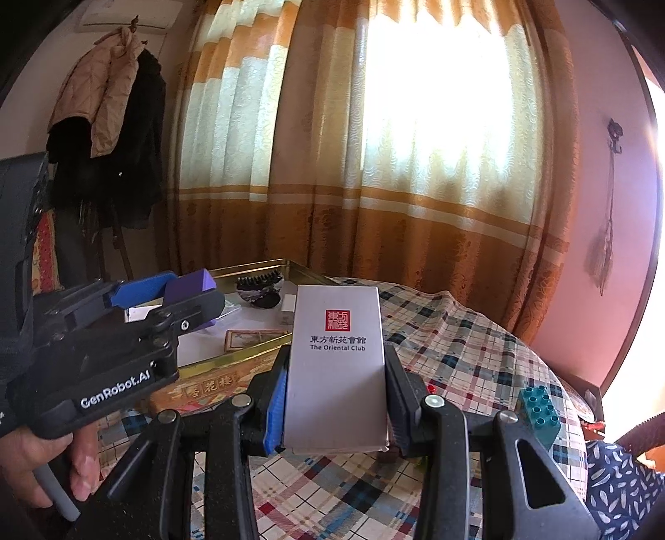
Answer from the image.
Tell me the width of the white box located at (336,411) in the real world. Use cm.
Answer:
approx. 3.9 centimetres
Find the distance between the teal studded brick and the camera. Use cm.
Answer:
approx. 16.5 centimetres
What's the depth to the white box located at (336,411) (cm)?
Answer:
approx. 9.0 centimetres
